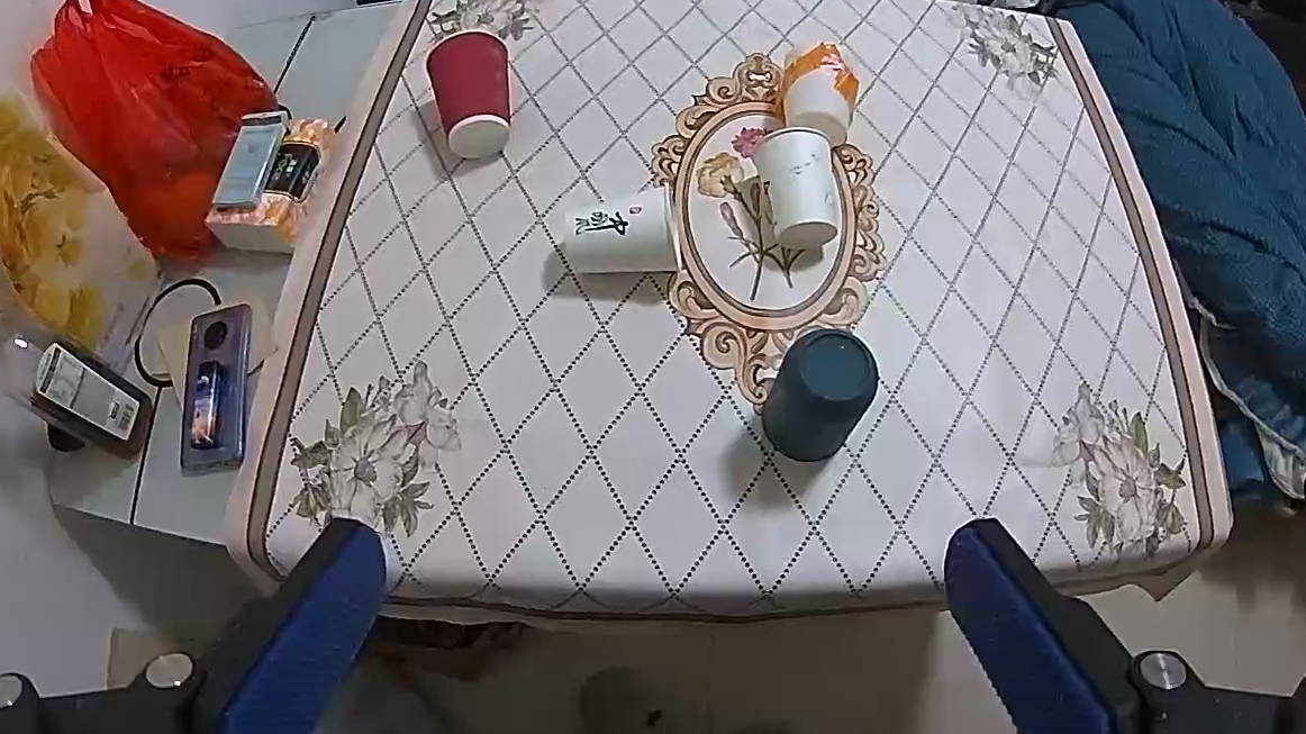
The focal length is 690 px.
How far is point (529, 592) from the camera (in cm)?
47.4
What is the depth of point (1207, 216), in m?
1.02
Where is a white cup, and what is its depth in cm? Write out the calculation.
Position in the image: (797, 154)
Endpoints: (788, 127), (807, 247)
Size in the image = sqrt((807 - 788)**2 + (247 - 127)**2) = 121 px
True size ~ 10.4 cm
Depth = focal length * true size / size in the image = 690 * 10.4 / 121 = 59.3 cm
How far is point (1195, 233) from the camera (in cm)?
103.7
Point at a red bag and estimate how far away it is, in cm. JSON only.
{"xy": [141, 93], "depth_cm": 51.0}
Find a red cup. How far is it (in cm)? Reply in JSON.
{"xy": [465, 68], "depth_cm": 61.6}
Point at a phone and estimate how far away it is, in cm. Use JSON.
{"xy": [216, 377], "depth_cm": 53.5}
